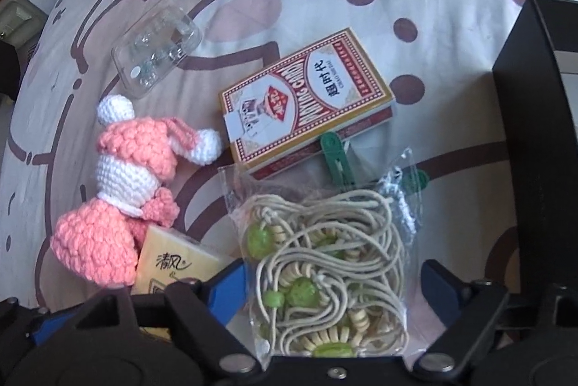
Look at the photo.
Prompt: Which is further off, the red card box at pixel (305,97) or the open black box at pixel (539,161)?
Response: the red card box

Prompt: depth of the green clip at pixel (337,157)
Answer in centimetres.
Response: 16.5cm

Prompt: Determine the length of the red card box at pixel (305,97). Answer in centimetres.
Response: 8.7cm

